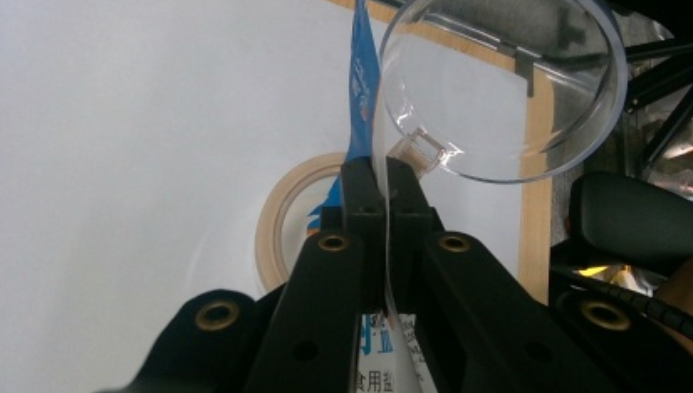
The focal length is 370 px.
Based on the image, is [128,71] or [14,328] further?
[128,71]

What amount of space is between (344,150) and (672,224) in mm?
358

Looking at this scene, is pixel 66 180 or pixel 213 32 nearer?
pixel 66 180

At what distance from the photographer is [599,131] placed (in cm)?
11.4

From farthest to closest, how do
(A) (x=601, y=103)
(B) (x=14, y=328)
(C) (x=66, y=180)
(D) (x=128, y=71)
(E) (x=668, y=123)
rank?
(E) (x=668, y=123) → (D) (x=128, y=71) → (C) (x=66, y=180) → (B) (x=14, y=328) → (A) (x=601, y=103)

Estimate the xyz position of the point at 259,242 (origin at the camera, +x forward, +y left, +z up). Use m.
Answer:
(0.145, 0.035, -0.018)

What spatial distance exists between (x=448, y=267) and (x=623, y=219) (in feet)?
1.300

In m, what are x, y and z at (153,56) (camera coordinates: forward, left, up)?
(0.251, 0.133, 0.097)

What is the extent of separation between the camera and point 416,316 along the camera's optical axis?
8.3cm

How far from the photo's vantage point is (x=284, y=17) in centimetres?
28.7

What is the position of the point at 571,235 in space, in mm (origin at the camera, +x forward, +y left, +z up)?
(380, -237, -42)

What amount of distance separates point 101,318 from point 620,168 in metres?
1.479

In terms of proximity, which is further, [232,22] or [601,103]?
[232,22]

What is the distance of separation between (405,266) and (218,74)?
0.225 metres

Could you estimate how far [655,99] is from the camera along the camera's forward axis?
1.274 m

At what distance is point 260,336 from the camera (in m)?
0.061

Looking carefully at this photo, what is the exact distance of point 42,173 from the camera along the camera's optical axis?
8.43 inches

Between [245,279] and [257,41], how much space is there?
0.176 m

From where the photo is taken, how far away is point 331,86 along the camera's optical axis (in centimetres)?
28.0

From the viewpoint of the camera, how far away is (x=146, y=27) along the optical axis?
0.837 feet

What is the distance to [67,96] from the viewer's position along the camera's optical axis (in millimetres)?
230

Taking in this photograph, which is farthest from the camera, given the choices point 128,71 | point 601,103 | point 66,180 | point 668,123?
point 668,123

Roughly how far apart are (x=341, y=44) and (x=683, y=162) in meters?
1.468
